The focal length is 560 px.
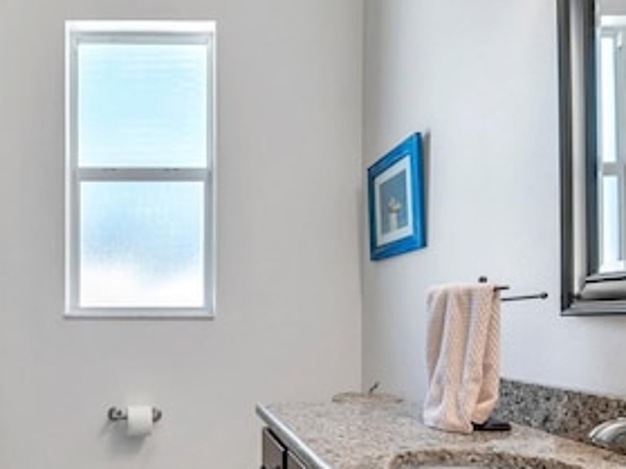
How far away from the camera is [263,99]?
2.39 metres

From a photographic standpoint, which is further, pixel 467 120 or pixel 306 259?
pixel 306 259

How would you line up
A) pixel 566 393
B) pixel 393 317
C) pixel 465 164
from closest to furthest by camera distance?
pixel 566 393
pixel 465 164
pixel 393 317

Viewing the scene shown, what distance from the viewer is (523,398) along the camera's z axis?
1.33m

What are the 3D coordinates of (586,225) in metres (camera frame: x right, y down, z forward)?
(0.49, 0.00, 1.25)

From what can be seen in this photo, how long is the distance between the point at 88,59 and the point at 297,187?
3.30 ft

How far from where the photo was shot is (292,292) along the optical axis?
231cm

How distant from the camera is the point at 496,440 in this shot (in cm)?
113

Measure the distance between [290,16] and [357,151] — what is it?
60cm

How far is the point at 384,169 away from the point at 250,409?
103 centimetres

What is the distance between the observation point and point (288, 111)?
2.41 metres

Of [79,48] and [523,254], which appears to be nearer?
[523,254]

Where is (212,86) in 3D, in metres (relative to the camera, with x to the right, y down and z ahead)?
(-0.44, -0.59, 2.39)

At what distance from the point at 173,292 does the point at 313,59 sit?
3.56ft

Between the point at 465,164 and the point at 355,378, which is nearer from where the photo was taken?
the point at 465,164

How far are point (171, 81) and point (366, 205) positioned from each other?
3.09ft

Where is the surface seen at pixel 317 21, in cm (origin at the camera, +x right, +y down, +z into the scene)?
(-3, -83, 248)

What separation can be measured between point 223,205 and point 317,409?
1097 millimetres

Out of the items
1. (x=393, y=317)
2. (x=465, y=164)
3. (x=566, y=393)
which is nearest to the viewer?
(x=566, y=393)

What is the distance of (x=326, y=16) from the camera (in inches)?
97.9

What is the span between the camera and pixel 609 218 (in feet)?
4.00

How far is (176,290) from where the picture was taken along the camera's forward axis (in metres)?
2.27

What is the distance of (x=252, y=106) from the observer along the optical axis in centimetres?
237
